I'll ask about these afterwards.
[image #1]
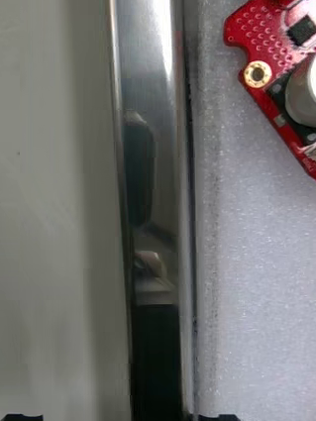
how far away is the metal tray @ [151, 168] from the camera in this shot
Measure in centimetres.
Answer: From the lens, the metal tray @ [151, 168] is about 7.9 centimetres away.
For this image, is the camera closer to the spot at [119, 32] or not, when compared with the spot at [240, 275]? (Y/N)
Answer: Y
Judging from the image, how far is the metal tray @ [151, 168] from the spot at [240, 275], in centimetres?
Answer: The straight-line distance between the metal tray @ [151, 168] and the spot at [240, 275] is 4.5 centimetres.
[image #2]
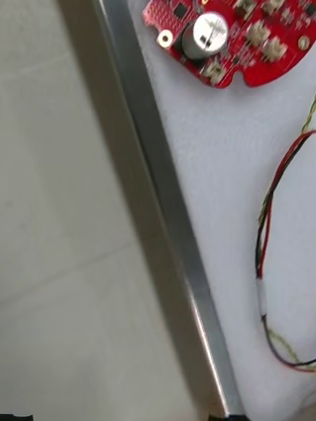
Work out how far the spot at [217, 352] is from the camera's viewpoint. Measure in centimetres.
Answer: The range from the camera to the spot at [217, 352] is 23.6 centimetres.
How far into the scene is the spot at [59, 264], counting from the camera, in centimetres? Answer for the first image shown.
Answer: Along the camera's viewing axis, the spot at [59, 264] is 10.4 centimetres out.
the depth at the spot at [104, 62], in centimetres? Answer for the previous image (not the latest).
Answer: The camera sees the spot at [104, 62] at a depth of 9.9 centimetres.
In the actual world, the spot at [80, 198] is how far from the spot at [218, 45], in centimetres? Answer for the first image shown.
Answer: The spot at [80, 198] and the spot at [218, 45] are 5.0 centimetres apart.
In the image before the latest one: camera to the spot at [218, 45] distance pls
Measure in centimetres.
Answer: The z-distance from the camera to the spot at [218, 45] is 9.7 centimetres.
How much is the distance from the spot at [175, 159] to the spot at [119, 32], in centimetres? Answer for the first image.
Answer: The spot at [175, 159] and the spot at [119, 32] are 2.6 centimetres apart.
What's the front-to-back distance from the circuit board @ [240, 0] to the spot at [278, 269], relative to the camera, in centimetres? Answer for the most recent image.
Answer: The spot at [278, 269] sits deeper in the scene than the circuit board @ [240, 0], by 5.6 centimetres.
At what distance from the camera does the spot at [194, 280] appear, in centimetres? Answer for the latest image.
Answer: The camera sees the spot at [194, 280] at a depth of 21.6 centimetres.
